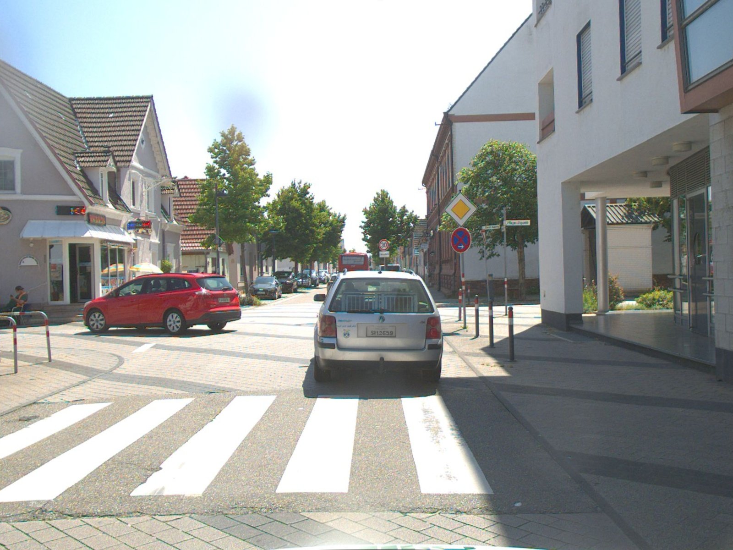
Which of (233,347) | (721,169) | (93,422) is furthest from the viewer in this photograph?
(233,347)

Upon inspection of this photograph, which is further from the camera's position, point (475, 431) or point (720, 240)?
point (720, 240)

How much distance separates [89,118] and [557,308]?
24.1 m

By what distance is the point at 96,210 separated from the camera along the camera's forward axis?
28035mm

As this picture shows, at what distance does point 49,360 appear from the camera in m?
13.8

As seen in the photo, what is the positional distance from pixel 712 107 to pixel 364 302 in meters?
4.70

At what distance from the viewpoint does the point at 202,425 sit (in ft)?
23.9

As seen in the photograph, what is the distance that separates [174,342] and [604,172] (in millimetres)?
9799

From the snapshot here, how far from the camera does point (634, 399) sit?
8.06 metres

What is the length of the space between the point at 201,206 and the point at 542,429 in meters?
35.9

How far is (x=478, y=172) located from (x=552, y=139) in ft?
51.4

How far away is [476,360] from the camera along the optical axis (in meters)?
12.0

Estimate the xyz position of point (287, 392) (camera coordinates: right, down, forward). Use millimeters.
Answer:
(-975, 1379, 9170)

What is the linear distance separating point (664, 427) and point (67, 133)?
28.2m

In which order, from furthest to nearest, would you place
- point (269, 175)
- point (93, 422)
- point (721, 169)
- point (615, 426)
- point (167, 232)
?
point (269, 175), point (167, 232), point (721, 169), point (93, 422), point (615, 426)

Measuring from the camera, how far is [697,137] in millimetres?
11149

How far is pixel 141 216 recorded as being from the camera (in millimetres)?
33489

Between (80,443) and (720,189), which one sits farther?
(720,189)

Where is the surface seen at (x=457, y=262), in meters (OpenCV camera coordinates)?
(4.99, -0.66, 40.26)

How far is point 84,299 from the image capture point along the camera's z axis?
28.4 meters

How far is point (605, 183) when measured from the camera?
17.2m

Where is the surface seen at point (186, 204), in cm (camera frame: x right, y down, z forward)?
(-1185, -440, 4877)

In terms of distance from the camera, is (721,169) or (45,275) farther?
(45,275)
